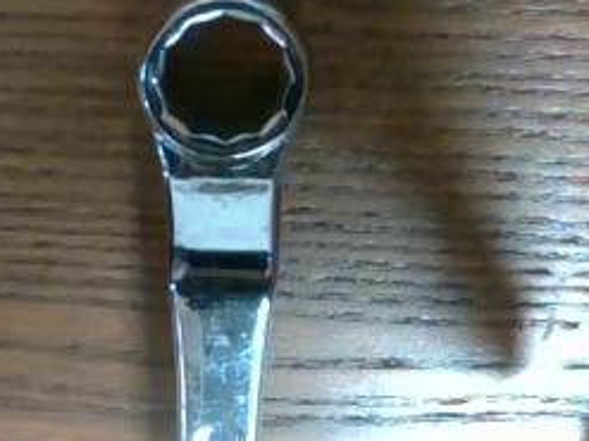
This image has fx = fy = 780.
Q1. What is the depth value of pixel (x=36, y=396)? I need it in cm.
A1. It's 10.7 cm away.

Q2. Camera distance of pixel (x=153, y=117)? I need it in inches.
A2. I'd say 3.3 in.

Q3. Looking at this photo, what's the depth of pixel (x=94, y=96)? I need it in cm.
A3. Around 9.0 cm.

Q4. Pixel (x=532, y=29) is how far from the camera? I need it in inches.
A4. It's about 3.7 in away.

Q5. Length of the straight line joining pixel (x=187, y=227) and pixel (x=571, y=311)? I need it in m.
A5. Looks like 0.056 m.

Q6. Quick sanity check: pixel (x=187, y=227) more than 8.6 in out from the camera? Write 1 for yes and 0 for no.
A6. 0

